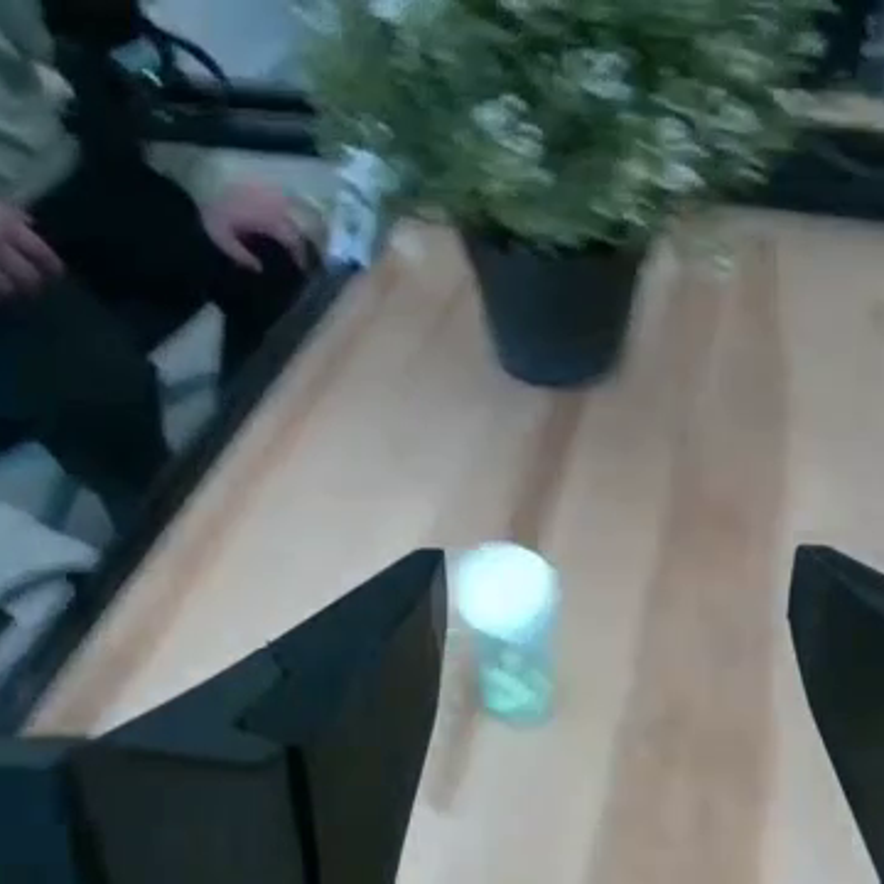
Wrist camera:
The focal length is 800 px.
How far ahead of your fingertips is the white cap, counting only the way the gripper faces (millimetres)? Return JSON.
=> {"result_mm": 98}
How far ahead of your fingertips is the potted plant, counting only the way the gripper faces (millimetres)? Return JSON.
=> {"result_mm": 163}
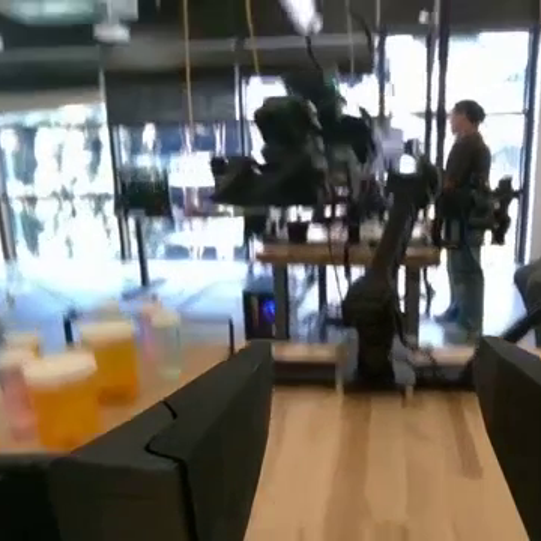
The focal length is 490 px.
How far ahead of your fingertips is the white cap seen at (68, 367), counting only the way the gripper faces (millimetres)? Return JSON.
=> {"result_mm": 195}
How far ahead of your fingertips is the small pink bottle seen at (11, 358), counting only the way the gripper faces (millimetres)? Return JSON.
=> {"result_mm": 227}
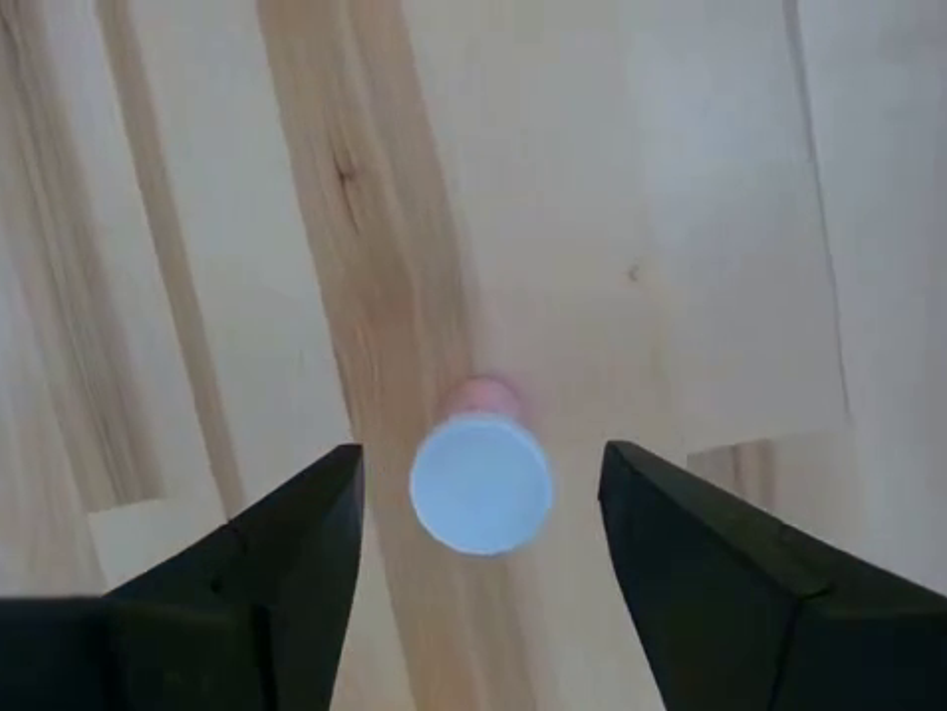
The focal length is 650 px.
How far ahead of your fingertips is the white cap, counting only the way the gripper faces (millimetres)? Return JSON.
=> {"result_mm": 6}
